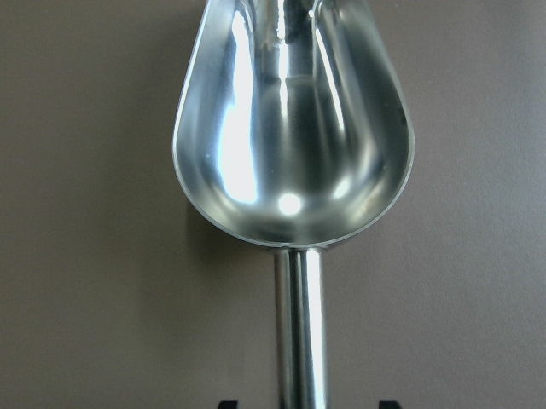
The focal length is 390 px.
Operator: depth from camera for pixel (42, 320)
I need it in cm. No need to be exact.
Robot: The camera is 19cm from pixel (42, 320).
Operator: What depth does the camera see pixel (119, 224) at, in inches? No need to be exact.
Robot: The depth is 8in.
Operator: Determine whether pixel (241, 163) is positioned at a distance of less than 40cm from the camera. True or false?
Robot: true
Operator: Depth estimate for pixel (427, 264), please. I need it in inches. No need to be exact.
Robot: Somewhere near 8in.
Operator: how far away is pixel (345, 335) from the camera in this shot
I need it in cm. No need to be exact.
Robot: Approximately 19cm.
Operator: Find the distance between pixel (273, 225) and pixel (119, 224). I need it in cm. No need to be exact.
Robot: Approximately 8cm.
